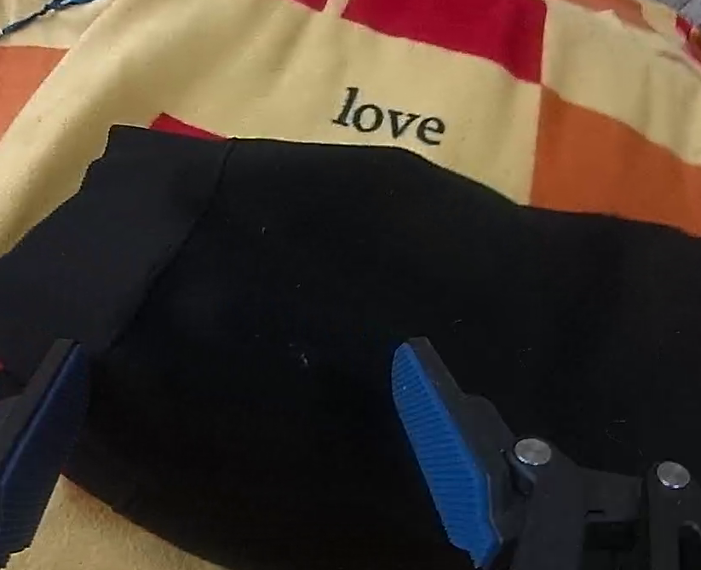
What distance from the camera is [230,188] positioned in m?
0.164

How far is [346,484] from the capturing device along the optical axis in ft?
0.442

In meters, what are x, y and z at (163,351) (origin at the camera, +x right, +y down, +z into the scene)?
(-0.048, 0.018, 0.129)

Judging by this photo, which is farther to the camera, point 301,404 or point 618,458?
point 618,458

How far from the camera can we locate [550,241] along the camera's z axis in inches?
7.49

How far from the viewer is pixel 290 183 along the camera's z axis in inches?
6.67

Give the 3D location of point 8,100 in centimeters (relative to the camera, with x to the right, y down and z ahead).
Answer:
(-27.1, -14.4, 33.6)

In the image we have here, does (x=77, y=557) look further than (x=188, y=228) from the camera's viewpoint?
No

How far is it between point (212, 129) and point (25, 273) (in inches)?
4.68

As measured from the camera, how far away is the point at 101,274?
0.137 meters

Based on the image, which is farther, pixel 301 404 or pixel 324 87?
pixel 324 87

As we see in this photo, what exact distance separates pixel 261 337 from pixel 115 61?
168 millimetres

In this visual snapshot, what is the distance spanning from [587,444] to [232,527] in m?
0.116

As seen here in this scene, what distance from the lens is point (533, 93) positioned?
0.864 feet

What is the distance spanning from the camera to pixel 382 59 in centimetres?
25.9

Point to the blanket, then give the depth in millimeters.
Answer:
(440, 61), 262 millimeters

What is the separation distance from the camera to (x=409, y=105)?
0.829 ft
